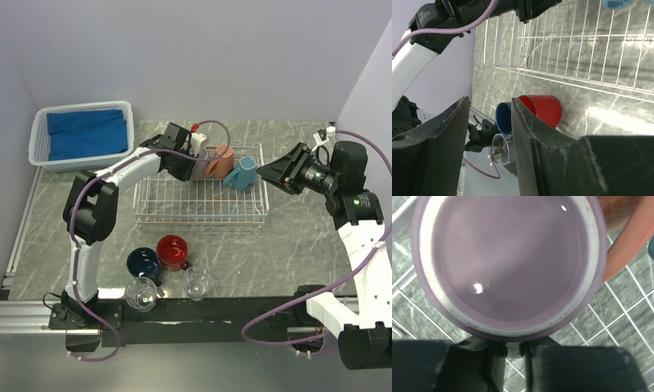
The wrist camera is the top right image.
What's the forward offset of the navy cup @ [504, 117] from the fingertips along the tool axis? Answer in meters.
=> 0.194 meters forward.
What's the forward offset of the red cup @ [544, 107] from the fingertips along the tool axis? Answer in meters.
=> 0.153 meters forward.
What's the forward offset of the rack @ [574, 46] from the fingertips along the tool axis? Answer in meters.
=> 0.259 meters forward.
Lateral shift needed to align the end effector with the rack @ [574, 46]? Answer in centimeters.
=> Looks like 18.0 centimeters to the right.
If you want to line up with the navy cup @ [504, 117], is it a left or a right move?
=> That's right.
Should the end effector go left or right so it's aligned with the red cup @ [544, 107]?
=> For the red cup @ [544, 107], it's right.
